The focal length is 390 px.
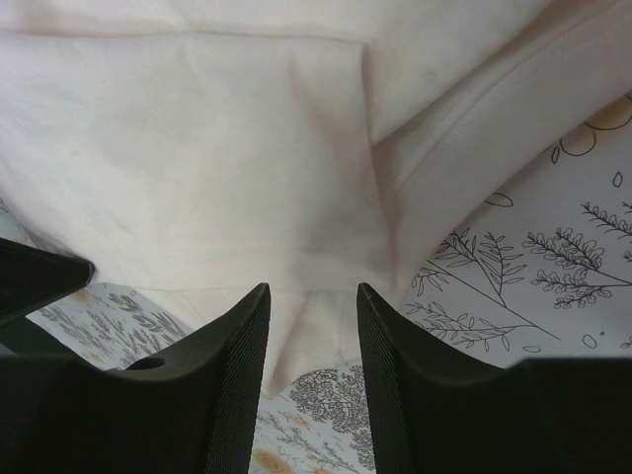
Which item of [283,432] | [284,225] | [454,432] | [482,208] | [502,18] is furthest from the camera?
[283,432]

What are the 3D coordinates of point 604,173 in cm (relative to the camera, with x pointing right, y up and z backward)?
(8.6, 2.0, -11.5)

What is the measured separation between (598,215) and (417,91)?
70 mm

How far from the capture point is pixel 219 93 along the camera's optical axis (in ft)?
0.447

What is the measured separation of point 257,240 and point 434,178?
0.259 ft

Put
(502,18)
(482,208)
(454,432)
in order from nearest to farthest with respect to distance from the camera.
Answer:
(454,432), (502,18), (482,208)

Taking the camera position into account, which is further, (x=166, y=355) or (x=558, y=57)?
(x=558, y=57)

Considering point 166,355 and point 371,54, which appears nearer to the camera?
point 166,355

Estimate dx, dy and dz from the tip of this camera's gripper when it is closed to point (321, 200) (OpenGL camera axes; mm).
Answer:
(3, 35, -3)

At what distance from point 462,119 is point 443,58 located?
20 mm

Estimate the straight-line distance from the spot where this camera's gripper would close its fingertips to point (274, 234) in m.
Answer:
0.033

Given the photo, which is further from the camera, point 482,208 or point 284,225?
point 284,225

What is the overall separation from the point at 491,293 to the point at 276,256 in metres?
0.091

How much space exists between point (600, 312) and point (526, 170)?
0.062 m

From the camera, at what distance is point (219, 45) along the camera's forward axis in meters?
0.127

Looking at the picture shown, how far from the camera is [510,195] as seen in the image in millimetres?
130

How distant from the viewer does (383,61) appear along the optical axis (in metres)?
0.122

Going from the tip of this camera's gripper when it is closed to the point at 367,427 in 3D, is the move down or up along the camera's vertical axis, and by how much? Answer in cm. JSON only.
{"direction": "down", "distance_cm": 9.6}

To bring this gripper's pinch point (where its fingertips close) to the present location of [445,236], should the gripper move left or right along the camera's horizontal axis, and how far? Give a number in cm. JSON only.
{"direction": "right", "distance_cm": 5.1}

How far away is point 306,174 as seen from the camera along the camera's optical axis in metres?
0.145

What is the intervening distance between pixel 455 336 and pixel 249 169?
0.376 ft

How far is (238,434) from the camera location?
0.292 ft

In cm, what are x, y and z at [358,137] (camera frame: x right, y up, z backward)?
(1.5, 3.6, -13.4)

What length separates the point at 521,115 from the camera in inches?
4.54

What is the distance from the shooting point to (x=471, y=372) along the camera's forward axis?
0.069m

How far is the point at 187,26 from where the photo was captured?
136mm

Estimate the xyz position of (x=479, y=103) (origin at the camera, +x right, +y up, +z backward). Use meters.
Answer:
(0.050, 0.042, -0.118)
